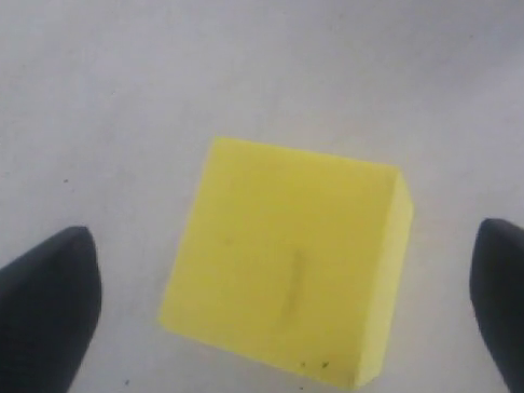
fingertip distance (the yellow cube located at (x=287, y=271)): 2.2 centimetres
